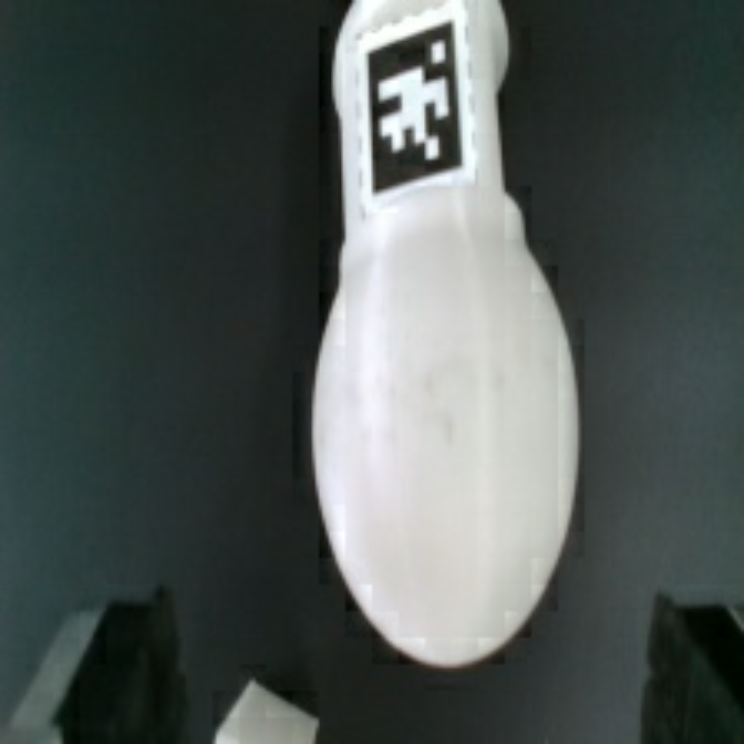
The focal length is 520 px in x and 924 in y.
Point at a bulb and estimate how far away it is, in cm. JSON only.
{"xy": [446, 416], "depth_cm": 9.8}
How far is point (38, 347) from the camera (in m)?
0.160
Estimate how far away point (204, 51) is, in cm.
16.3
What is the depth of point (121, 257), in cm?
16.0
